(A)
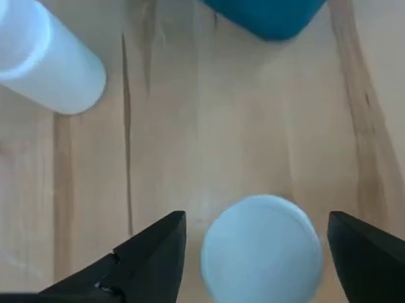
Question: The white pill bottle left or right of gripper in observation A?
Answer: Left

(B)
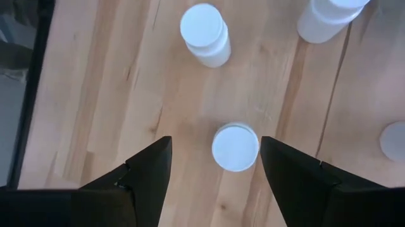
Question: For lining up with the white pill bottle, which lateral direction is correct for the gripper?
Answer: Right

